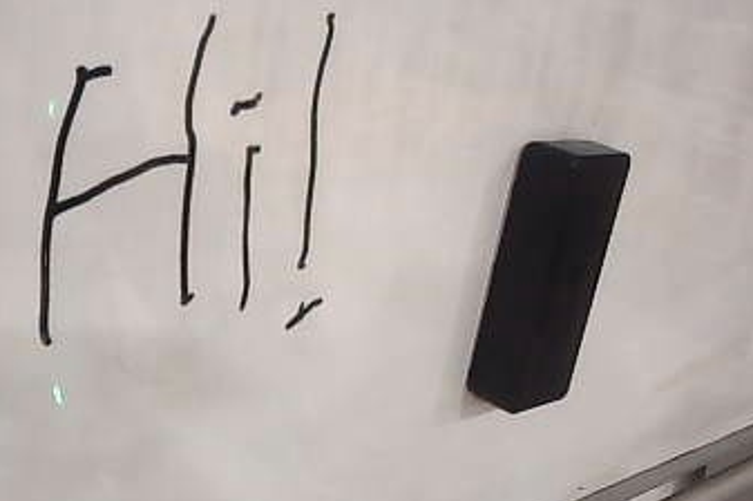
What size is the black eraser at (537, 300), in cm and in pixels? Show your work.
Physical span ~ 12.5 cm
Opposite edges: (508, 410), (579, 143)
Span in the image = sqrt((579 - 508)**2 + (410 - 143)**2) = 276 px
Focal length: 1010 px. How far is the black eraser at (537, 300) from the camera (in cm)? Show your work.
Distance from the camera = focal length * physical span / span in the image = 1010 * 12.5 / 276 = 45.7 cm
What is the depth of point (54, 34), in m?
0.28
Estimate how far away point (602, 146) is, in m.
0.46
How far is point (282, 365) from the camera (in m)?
0.39
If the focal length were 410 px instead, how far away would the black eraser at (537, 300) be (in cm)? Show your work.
Distance from the camera = focal length * physical span / span in the image = 410 * 12.5 / 276 = 18.6 cm
